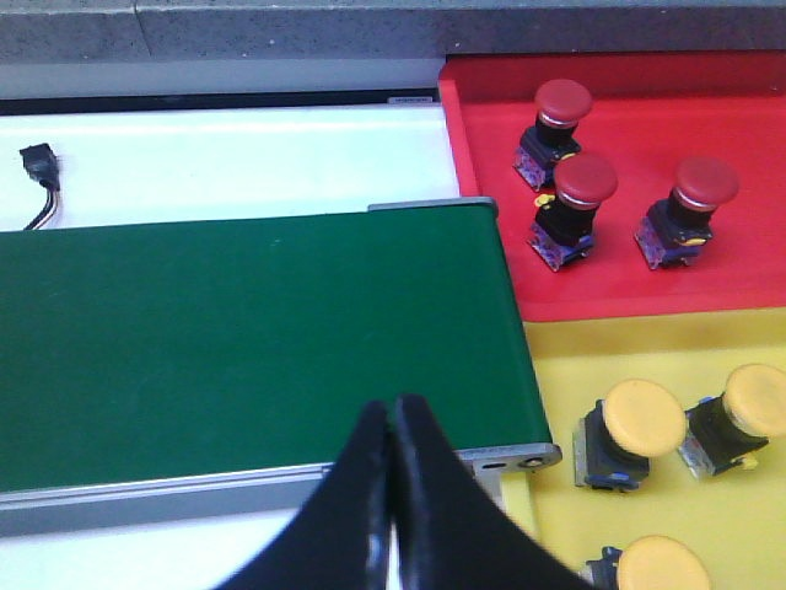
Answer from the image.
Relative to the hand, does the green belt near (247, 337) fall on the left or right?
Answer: Left
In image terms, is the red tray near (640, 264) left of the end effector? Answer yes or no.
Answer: No
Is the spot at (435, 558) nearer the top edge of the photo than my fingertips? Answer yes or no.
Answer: No
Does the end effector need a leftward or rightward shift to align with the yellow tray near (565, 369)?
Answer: Right
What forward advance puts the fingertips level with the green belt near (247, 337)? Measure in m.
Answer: Approximately 0.184m
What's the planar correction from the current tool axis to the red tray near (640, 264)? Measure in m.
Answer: Right 0.170m, down 0.068m
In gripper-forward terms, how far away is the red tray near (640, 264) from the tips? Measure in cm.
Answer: Approximately 30.5cm
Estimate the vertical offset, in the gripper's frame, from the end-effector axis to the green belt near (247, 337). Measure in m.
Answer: Down 0.066m
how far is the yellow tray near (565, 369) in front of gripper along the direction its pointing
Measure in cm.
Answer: Approximately 24.0cm
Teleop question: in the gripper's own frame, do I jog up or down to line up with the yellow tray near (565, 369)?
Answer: Down
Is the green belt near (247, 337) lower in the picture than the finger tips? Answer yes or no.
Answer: No
